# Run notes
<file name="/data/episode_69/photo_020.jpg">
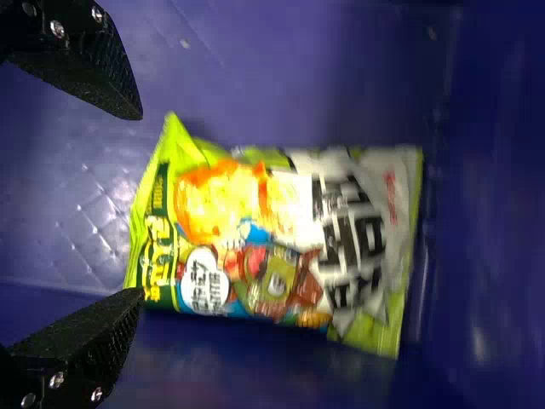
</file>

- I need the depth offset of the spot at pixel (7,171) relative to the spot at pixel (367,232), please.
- 5.8cm.
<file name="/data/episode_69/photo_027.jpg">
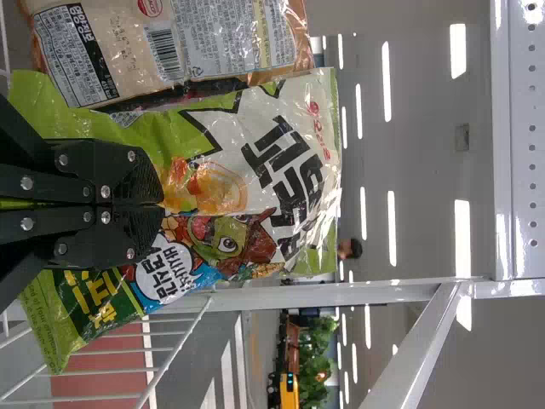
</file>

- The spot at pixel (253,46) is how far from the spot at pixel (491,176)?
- 22.3cm.
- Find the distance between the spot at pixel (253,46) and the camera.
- 23.8cm.
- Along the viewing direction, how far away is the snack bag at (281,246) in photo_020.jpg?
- 25.3cm.
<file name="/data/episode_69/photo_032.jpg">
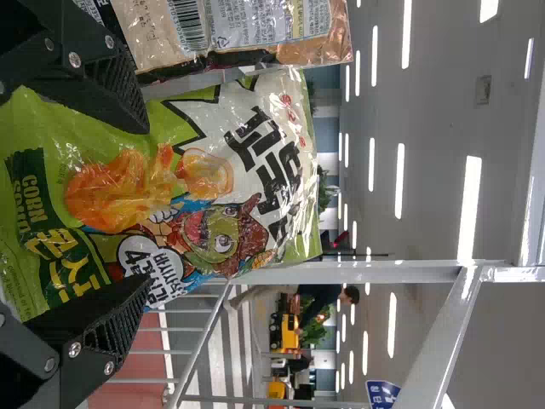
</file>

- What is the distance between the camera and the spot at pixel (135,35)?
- 20.3cm.
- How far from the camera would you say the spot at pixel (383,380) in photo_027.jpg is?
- 15.2cm.
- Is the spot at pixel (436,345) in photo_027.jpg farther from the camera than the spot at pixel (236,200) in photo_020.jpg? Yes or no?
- No.
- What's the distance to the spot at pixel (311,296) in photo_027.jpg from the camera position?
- 28.8cm.
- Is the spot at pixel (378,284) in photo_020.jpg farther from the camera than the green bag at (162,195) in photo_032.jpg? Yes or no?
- Yes.
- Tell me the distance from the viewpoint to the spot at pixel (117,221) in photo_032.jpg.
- 19.5cm.
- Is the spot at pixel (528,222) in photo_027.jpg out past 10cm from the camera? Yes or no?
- Yes.
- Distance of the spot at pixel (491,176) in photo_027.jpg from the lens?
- 28.3cm.
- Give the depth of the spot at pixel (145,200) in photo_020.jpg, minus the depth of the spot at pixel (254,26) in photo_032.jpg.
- 6.0cm.
